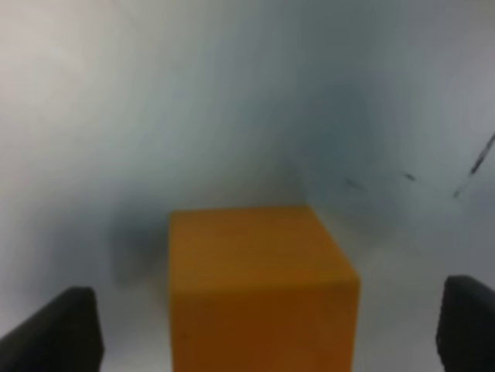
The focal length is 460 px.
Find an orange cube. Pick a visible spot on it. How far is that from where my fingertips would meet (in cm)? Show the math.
Where the fingertips would meet: pixel (264, 308), depth ~ 12.0 cm
Orange cube: pixel (262, 287), depth ~ 9.3 cm
Forward = object depth - fingertip depth = 9.3 - 12.0 = -2.7 cm
Right of the fingertips ~ -0.1 cm
Down from the fingertips ~ -1.1 cm
Total distance = sqrt(forward**2 + right**2 + down**2) = sqrt((-2.7)**2 + (-0.1)**2 + (-1.1)**2) = 2.9 cm
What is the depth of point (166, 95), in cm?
11.6
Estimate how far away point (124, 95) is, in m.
0.114
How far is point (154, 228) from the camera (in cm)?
12.6
